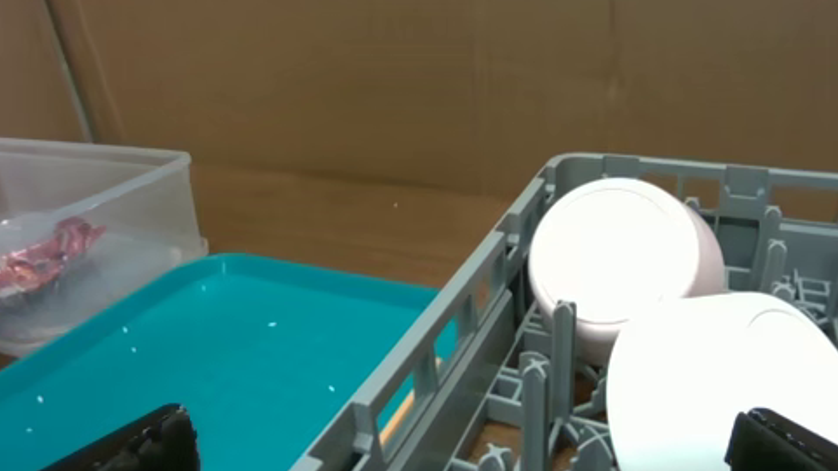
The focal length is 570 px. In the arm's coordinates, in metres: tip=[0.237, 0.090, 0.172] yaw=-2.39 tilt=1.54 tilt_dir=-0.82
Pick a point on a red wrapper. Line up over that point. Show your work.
Red wrapper: pixel (28, 255)
Where the gripper would land: below the image
Error right in the image ≈ -0.313 m
Error up in the image ≈ 0.272 m
Image right, in the arm's axes = (cos(yaw), sin(yaw)) = (cos(-2.39), sin(-2.39)) = (-0.731, -0.683)
Image up, in the arm's axes = (-sin(yaw), cos(yaw)) = (0.683, -0.731)
Move = error right × image right + error up × image up = -0.313 × (-0.731, -0.683) + 0.272 × (0.683, -0.731) = (0.415, 0.015) m
Target = tip + move = (0.237, 0.090) + (0.415, 0.015) = (0.652, 0.105) m
Length of the move = √(0.415² + 0.015²) = 0.415 m
Lined up before moving (within 0.02 m)? 0.415 ≥ 0.02, so no
